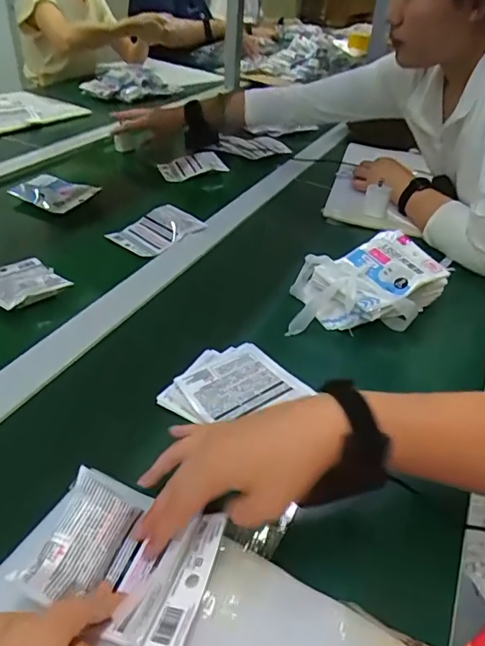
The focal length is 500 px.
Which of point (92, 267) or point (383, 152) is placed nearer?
point (92, 267)

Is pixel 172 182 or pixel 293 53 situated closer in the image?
pixel 172 182

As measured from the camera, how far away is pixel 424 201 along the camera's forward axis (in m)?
0.818

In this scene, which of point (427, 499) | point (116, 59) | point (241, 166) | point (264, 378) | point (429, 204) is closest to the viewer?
point (427, 499)

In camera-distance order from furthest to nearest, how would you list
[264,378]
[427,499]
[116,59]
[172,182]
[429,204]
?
[116,59] > [172,182] > [429,204] > [264,378] > [427,499]

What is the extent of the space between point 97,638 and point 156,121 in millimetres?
947

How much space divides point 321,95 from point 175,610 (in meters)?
0.890

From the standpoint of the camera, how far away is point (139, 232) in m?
0.775

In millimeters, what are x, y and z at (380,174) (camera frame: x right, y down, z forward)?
(252, -272, 906)

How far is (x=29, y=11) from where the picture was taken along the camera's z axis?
130.2 cm

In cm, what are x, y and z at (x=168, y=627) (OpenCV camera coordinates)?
(-4.6, 18.8, 30.5)

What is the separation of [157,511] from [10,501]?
40.3 centimetres

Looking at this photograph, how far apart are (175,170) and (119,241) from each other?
31.1 centimetres

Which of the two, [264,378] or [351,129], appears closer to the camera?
[264,378]

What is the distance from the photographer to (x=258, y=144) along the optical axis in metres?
1.092

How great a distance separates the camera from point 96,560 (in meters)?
0.333

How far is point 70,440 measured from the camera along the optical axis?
66.1 centimetres

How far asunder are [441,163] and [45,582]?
0.920 m

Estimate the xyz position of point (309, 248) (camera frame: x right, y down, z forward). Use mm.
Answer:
(141, -158, 1048)

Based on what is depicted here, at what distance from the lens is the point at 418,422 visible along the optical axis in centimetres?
33.8

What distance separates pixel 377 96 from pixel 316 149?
387 millimetres

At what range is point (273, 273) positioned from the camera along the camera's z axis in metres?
1.117

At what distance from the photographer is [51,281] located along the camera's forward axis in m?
0.608
